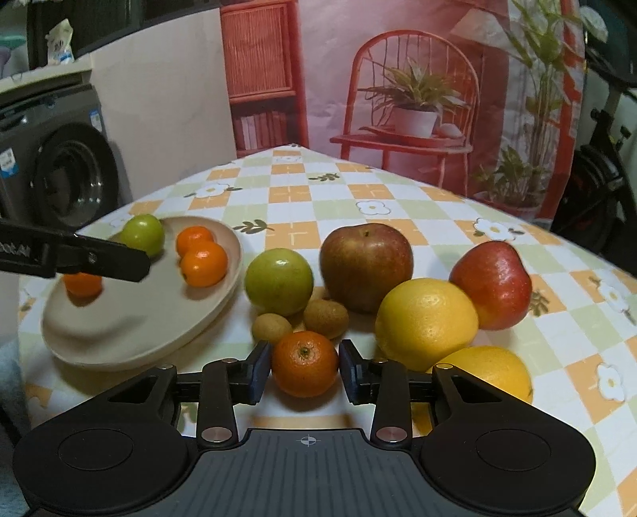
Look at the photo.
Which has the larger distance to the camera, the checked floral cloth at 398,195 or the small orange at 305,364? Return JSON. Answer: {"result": "checked floral cloth"}
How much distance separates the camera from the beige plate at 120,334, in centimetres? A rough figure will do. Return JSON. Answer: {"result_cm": 20}
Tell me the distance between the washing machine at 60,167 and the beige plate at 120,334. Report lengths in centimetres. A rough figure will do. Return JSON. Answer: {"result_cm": 110}
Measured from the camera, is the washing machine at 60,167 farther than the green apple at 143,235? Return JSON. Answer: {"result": true}
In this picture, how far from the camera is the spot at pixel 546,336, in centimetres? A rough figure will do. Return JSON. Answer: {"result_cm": 18}
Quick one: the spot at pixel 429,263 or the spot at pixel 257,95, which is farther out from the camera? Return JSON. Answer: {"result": "spot at pixel 257,95"}
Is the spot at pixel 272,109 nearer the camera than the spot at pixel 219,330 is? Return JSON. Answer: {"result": false}
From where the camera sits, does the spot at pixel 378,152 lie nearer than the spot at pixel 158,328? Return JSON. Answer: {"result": false}
